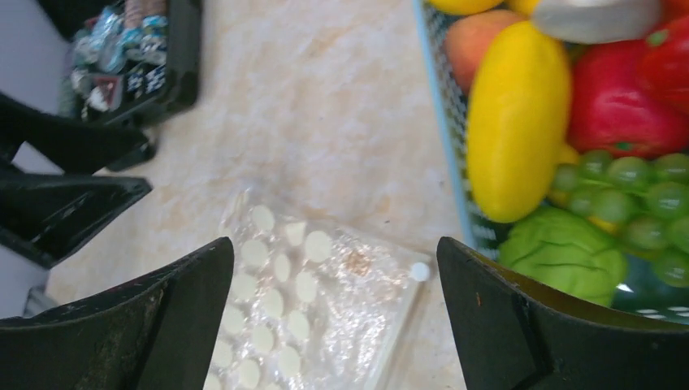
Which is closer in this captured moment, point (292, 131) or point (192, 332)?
point (192, 332)

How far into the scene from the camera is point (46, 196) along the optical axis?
229 millimetres

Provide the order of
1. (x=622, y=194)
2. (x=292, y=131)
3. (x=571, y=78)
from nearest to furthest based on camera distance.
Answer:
(x=622, y=194) < (x=571, y=78) < (x=292, y=131)

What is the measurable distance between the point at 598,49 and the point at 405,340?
0.250m

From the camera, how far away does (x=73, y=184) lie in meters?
0.234

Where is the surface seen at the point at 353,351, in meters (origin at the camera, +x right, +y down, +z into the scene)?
(0.008, 0.143, 0.325)

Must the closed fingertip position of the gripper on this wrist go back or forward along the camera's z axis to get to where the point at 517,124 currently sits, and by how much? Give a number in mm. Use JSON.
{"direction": "forward", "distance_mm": 44}

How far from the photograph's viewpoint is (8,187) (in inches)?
8.41

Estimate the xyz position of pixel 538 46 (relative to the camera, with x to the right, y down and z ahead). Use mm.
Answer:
(108, -84, 194)

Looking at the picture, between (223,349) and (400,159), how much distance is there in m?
0.298

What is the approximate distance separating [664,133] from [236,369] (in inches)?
16.77

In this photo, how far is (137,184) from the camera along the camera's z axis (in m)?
0.255

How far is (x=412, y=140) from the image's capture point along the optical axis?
1.073 ft

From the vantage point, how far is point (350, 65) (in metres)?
0.378

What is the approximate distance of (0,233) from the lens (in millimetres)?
217

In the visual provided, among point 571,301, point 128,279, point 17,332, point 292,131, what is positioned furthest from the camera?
point 128,279

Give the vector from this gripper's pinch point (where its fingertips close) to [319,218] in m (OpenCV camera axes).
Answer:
(-0.022, 0.001, 0.220)

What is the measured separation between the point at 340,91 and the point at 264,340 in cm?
28.1

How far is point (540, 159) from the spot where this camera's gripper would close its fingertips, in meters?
0.131

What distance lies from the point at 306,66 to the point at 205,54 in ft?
0.667

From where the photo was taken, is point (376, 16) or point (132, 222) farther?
point (132, 222)

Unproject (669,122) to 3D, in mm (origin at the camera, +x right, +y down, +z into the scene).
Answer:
(167, -39, 179)

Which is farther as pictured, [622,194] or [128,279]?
[128,279]

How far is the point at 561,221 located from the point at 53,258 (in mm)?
331

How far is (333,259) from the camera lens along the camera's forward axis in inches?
13.44

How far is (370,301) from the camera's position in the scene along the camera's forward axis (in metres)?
0.323

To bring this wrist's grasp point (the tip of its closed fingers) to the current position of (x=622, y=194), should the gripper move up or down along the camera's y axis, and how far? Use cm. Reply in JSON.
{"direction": "up", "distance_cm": 2.2}
